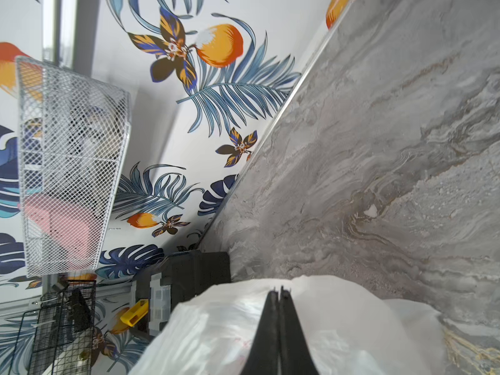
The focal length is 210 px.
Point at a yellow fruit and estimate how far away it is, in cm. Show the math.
Location: (220, 43)
Opposite edges: (199, 56), (240, 35)
Size in the image = √((240 - 199)² + (56 - 35)²) = 46 px
True size ≈ 8.7 cm
Depth = focal length × true size / size in the image = 210 × 8.7 / 46 = 39.7 cm
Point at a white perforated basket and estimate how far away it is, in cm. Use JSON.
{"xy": [74, 111], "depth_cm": 33.3}
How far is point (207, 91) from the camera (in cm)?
44.7
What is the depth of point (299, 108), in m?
0.482
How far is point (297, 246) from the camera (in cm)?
44.4
